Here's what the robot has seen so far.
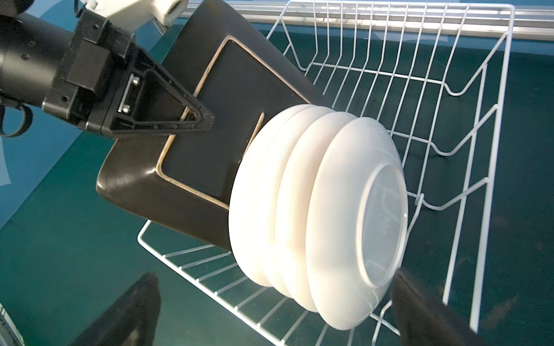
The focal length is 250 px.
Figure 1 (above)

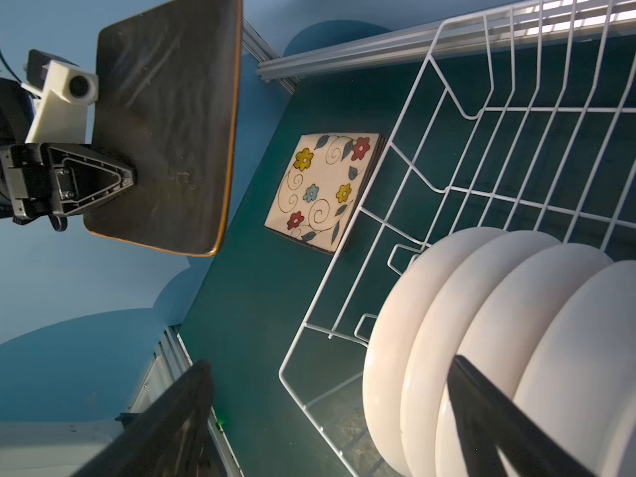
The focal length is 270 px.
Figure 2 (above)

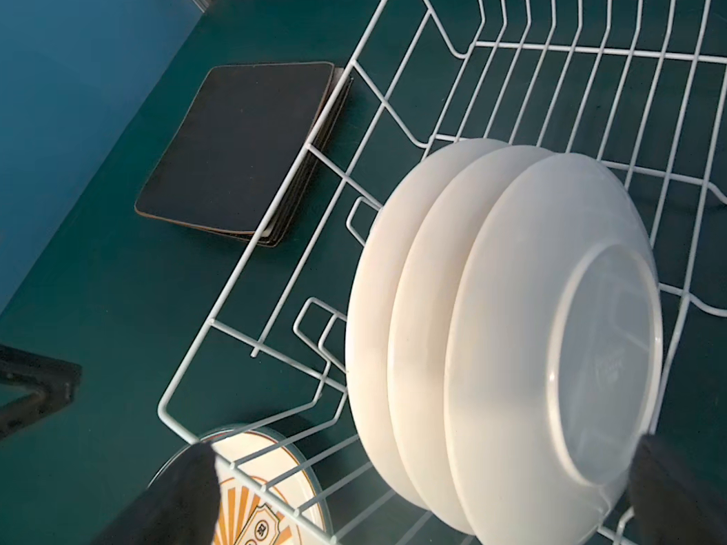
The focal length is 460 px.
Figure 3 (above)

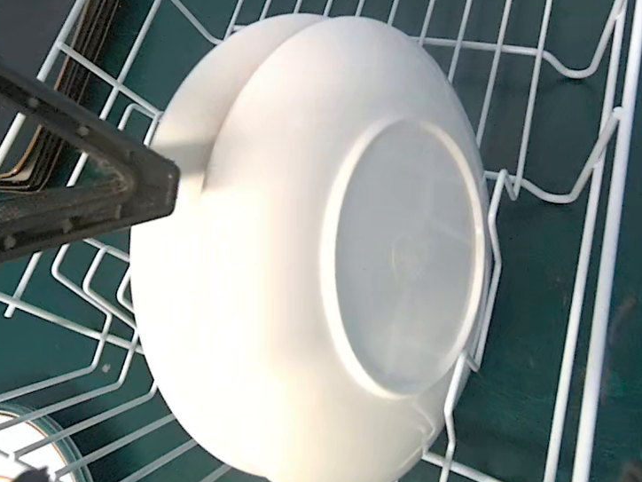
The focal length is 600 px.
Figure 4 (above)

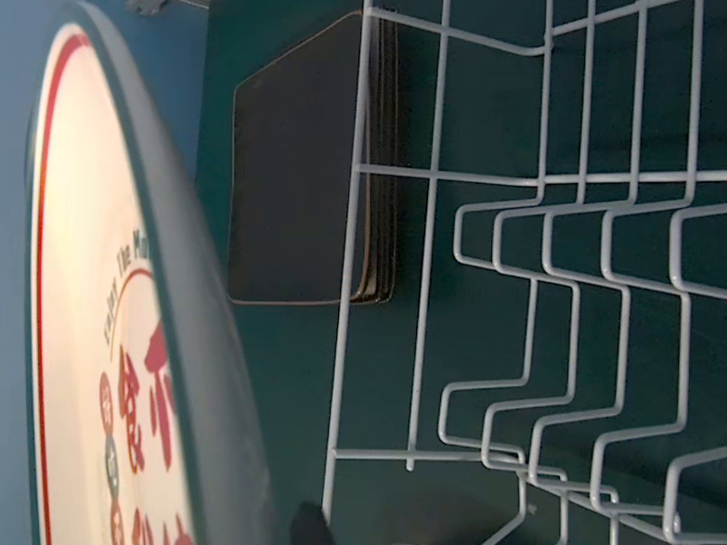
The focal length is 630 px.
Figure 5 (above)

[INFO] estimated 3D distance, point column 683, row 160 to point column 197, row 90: 63.5 centimetres
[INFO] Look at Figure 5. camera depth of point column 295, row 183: 50.6 centimetres
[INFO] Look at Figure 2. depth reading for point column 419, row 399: 16.1 centimetres
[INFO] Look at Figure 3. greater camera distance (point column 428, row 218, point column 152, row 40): Point column 152, row 40
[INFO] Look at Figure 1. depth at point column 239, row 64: 23.9 centimetres
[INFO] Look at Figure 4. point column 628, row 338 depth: 32.1 centimetres
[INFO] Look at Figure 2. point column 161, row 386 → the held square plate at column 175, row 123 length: 69.7 centimetres
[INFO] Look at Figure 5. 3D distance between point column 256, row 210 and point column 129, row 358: 40.8 centimetres
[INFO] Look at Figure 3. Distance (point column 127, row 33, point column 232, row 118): 34.6 centimetres
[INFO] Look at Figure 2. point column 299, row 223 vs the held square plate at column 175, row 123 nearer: The held square plate at column 175, row 123
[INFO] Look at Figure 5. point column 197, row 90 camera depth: 79.6 centimetres
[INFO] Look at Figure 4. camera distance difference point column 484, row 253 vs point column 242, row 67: 7.3 centimetres
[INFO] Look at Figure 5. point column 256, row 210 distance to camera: 55.4 centimetres
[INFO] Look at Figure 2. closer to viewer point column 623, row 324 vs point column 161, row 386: Point column 623, row 324
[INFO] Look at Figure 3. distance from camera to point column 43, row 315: 64.1 centimetres
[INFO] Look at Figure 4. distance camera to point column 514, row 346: 33.8 centimetres
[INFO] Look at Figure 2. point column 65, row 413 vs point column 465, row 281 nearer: Point column 465, row 281
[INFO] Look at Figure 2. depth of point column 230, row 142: 19.9 centimetres
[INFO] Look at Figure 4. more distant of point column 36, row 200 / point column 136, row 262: Point column 136, row 262
